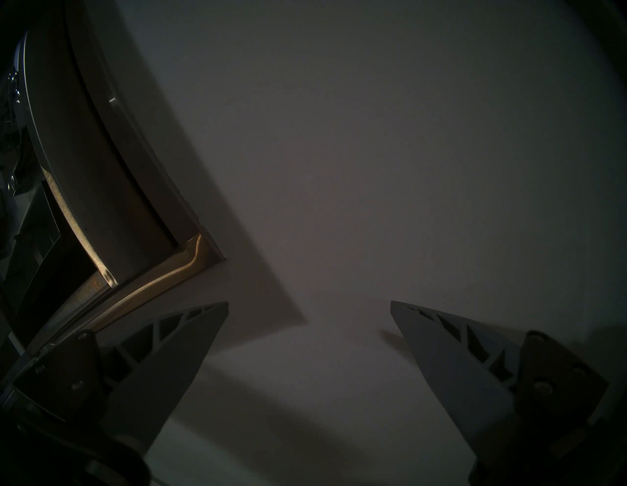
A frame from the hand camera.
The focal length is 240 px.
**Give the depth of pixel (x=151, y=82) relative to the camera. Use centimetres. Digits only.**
12.9

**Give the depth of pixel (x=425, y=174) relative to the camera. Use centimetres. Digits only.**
13.6

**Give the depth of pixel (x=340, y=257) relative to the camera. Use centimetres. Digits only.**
16.0

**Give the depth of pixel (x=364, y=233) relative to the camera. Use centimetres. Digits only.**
15.3

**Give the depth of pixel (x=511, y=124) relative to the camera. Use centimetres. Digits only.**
12.0

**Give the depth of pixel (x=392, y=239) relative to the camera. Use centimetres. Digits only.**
15.2

